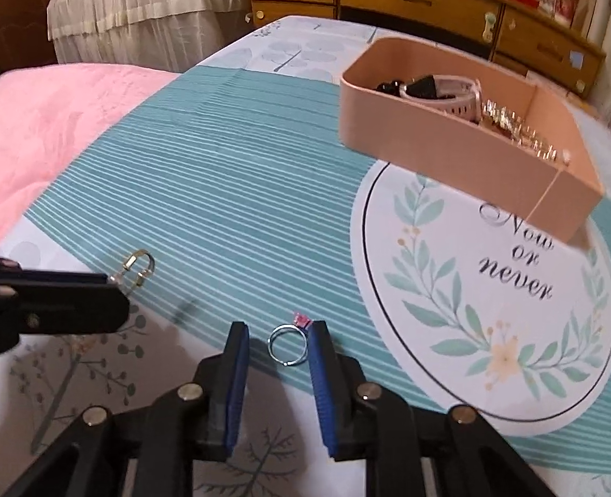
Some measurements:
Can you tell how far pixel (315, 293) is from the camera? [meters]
About 0.144 m.
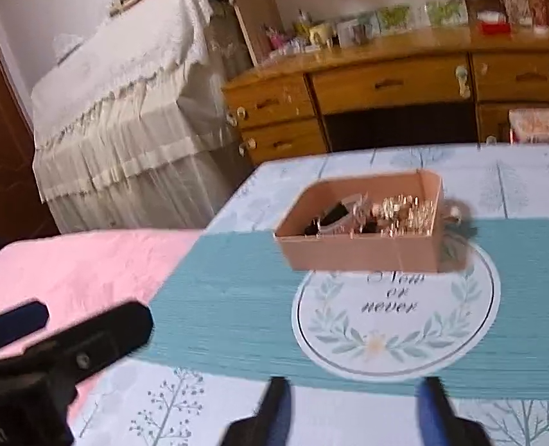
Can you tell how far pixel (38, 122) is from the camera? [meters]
About 2.094 m.
